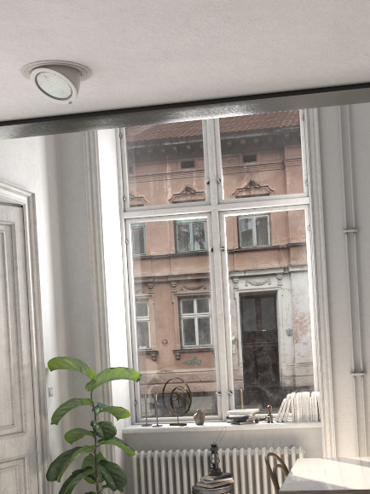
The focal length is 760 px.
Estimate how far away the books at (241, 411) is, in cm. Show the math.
Edge pixels: (227, 412), (259, 410)
Physical size: about 28.6 cm
Size in pixels = sqrt((259 - 227)^2 + (412 - 410)^2) = 32 px
Depth = focal length * physical size / size in pixels = 760 * 28.6 / 32 = 679.2 cm
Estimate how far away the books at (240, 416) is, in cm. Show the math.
Edge pixels: (227, 415), (254, 416)
Physical size: about 24.5 cm
Size in pixels = sqrt((254 - 227)^2 + (416 - 415)^2) = 27 px
Depth = focal length * physical size / size in pixels = 760 * 24.5 / 27 = 689.6 cm
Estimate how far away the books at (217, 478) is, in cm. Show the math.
Edge pixels: (200, 478), (233, 477)
Physical size: about 26.3 cm
Size in pixels = sqrt((233 - 200)^2 + (478 - 477)^2) = 33 px
Depth = focal length * physical size / size in pixels = 760 * 26.3 / 33 = 605.7 cm
